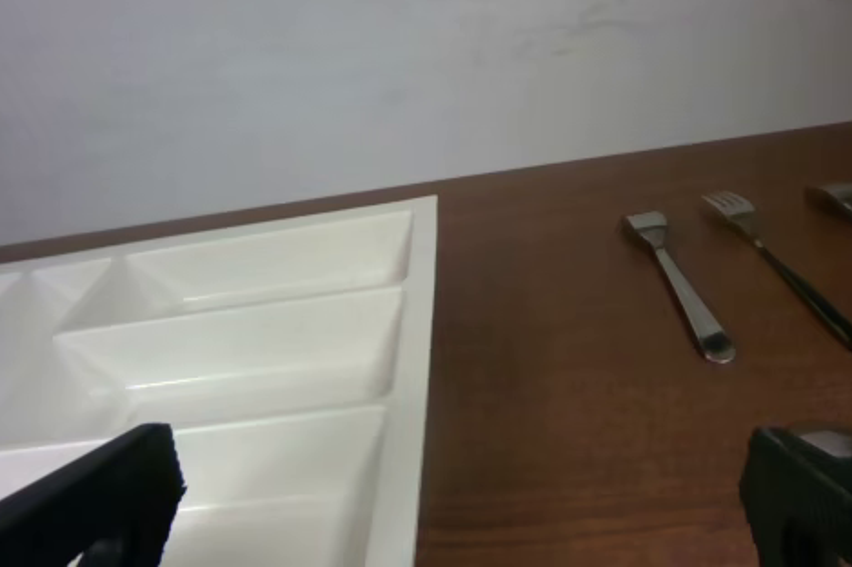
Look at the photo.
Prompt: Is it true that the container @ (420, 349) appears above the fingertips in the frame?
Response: yes

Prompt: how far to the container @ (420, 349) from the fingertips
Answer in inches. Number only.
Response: 7.1

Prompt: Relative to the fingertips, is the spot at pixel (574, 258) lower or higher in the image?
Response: higher

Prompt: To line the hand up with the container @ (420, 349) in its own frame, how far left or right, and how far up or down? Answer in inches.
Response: left: 0.7 and down: 3.5

